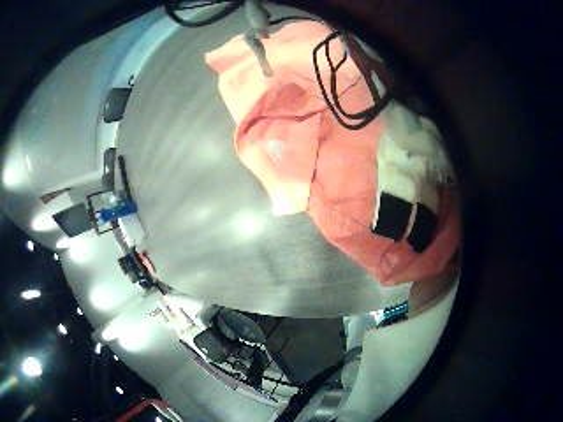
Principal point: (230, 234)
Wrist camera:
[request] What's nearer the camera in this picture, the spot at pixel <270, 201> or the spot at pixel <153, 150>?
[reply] spot at pixel <270, 201>
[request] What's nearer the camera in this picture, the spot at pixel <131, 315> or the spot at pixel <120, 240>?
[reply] spot at pixel <131, 315>
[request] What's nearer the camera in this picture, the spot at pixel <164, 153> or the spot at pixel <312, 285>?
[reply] spot at pixel <312, 285>
